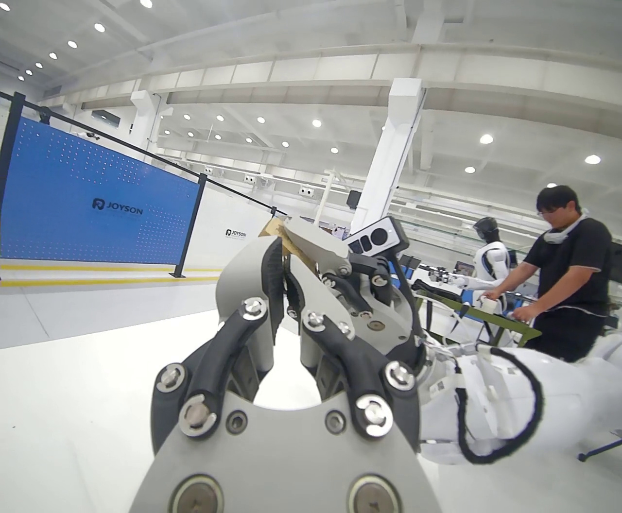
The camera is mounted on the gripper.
The spot at (66, 263) is how far from the camera, in centimeters? Just the number. Answer: 169
Give me the range from the camera to the spot at (77, 235). I need it in centimeters. Just the number. Answer: 170
Find the distance between the spot at (198, 277) and the camera. I need it in centimeters. Just the number. Answer: 271
Determine whether the spot at (146, 253) or the spot at (99, 485) is closer to the camera. Answer: spot at (99, 485)
